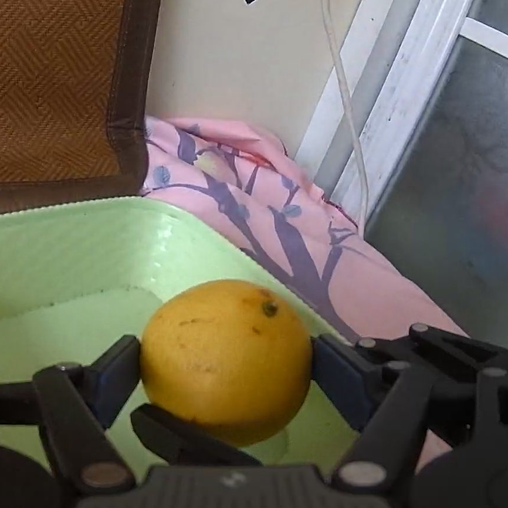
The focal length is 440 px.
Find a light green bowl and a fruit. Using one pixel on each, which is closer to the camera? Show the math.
Light green bowl: pixel (12, 295), depth ≈ 19.8 cm
Fruit: pixel (227, 353), depth ≈ 12.5 cm
Depths: 12.5 < 19.8
Closer: fruit
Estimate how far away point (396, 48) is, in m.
0.461
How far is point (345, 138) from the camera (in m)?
0.520
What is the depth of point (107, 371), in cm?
11.6
